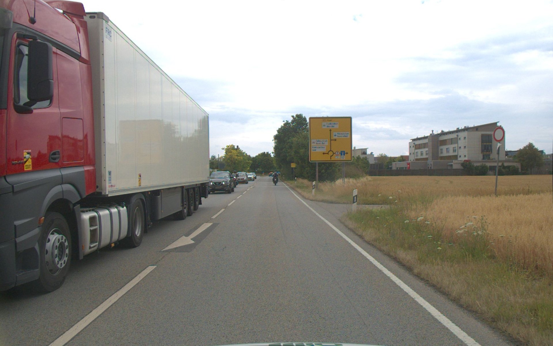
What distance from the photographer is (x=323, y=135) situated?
37.9 meters

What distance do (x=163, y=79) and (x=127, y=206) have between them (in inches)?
163

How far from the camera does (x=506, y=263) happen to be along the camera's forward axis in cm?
707

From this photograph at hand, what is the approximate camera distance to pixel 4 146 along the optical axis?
534 cm

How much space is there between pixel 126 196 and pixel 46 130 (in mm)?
4184

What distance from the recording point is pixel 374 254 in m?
8.69

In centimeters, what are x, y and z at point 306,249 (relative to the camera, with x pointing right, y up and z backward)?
(51, -150, -919)

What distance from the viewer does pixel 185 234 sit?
449 inches

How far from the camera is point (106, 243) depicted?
25.6 ft

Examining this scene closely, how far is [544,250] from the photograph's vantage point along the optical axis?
7.26m

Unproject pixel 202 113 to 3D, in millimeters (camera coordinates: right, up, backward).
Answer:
(-3190, 2185, -18867)

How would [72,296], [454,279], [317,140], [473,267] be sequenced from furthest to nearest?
[317,140] → [473,267] → [454,279] → [72,296]

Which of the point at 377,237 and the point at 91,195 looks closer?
the point at 91,195

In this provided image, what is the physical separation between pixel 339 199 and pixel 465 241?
17.4 meters

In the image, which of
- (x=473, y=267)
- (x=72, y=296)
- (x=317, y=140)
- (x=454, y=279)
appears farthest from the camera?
(x=317, y=140)

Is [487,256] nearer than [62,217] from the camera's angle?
No

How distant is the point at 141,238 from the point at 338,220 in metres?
6.96

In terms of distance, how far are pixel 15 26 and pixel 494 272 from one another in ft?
22.8

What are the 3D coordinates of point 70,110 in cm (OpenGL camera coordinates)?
(-304, 83, -673)

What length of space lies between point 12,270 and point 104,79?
3.74m

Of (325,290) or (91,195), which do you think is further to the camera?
(91,195)

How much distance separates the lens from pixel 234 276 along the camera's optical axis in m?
6.75

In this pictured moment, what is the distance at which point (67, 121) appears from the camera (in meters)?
6.42
